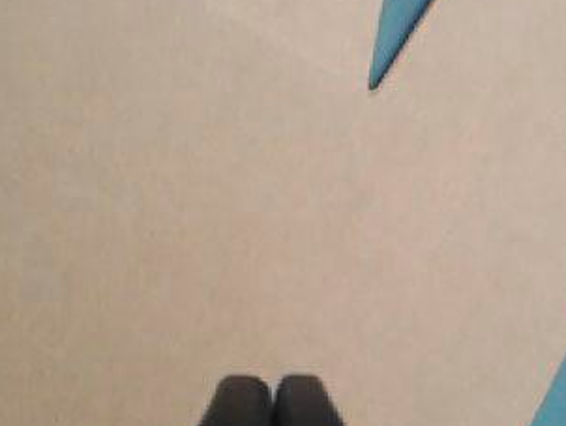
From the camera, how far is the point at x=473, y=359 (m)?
0.307 metres
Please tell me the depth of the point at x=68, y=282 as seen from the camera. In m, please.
0.282 metres
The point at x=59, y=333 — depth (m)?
0.281 metres
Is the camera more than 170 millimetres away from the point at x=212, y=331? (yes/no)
yes
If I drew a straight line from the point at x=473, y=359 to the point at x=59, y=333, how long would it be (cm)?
13.3 centimetres
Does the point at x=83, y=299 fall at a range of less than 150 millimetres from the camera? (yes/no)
no
